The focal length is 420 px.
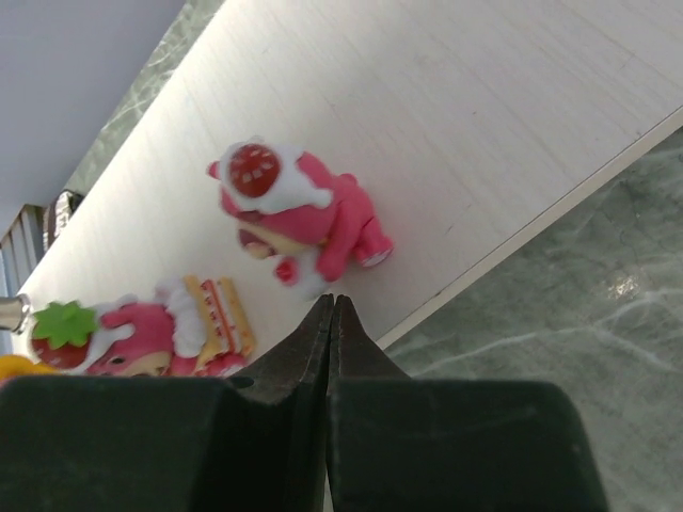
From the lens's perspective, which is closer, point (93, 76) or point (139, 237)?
point (139, 237)

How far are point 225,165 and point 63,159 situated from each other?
454 millimetres

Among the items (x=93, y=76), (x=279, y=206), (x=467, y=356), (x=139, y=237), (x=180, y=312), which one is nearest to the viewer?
(x=279, y=206)

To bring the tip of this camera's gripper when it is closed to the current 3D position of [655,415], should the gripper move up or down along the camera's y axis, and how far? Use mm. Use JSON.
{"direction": "down", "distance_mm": 41}

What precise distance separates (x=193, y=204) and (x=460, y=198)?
14.0cm

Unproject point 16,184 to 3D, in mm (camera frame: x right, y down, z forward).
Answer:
(-367, -77, 458)

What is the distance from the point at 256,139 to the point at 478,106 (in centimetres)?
10.3

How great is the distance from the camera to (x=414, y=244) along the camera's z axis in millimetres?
145

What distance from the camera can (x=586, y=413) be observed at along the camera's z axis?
0.540 ft

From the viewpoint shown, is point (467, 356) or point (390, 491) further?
point (467, 356)

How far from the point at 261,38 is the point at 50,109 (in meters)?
0.325

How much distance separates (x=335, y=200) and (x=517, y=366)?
0.377 feet

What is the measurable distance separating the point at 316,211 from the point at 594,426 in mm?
139

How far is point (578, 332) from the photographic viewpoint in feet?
0.557

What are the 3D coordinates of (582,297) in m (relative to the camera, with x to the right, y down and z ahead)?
(0.096, 0.018, 0.171)

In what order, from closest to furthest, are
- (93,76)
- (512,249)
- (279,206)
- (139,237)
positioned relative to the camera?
(279,206)
(512,249)
(139,237)
(93,76)

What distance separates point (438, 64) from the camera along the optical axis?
0.149 metres

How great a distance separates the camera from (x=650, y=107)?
11.2cm

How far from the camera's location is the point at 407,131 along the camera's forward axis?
15.2 cm

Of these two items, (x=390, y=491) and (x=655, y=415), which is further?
(x=655, y=415)

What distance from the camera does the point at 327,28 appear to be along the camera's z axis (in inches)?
7.11

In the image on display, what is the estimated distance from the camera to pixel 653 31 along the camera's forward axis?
0.114m

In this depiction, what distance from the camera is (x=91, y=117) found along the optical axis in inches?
16.97

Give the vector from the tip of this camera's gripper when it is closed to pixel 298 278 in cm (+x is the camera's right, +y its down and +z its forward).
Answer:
(-1.1, -1.0, -1.3)

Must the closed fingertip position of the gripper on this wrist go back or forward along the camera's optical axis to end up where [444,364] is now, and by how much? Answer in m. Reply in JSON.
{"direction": "forward", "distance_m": 0.049}

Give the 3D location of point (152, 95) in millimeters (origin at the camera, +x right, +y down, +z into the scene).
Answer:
(-179, -144, 378)

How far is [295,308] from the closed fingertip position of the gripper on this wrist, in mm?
26
